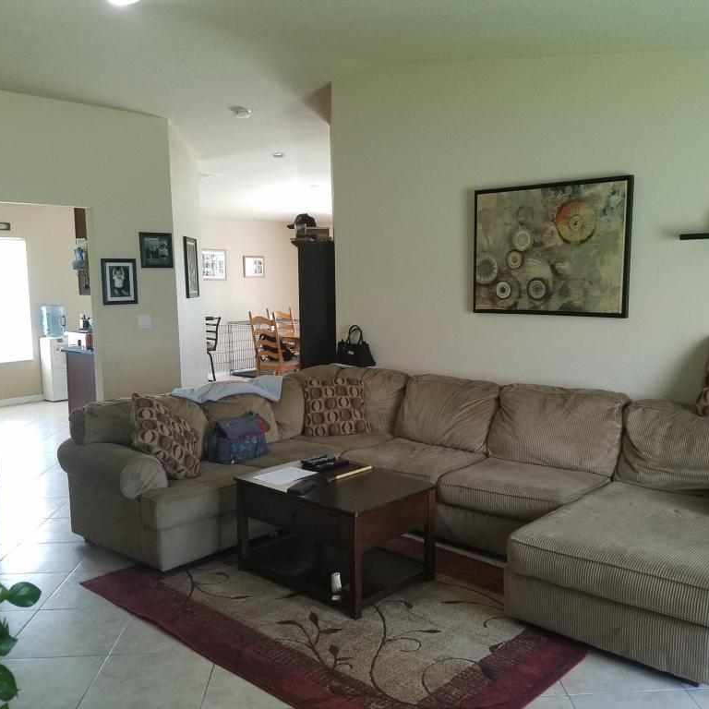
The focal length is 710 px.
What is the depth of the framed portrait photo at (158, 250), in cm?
628.2
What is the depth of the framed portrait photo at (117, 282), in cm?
604.2
